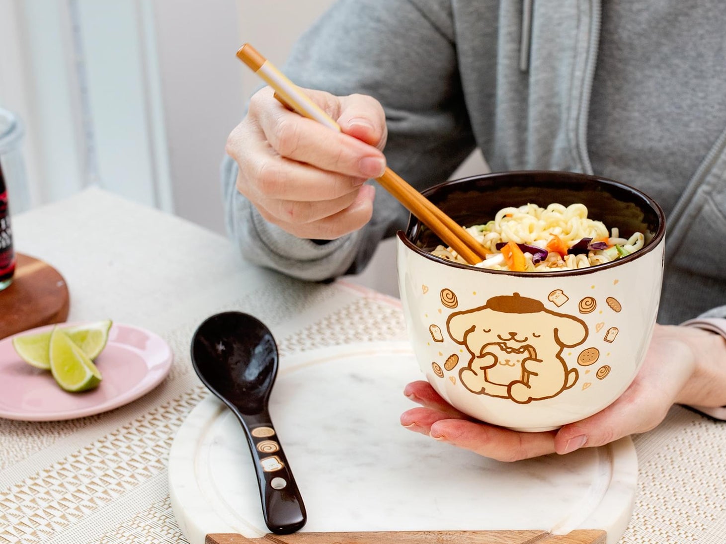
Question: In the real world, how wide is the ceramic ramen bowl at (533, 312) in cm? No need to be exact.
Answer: 14 cm or so.

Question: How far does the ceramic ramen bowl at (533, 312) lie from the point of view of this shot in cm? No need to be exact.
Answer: Approximately 66 cm.

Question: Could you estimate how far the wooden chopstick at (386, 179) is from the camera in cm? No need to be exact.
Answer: Somewhere near 71 cm.

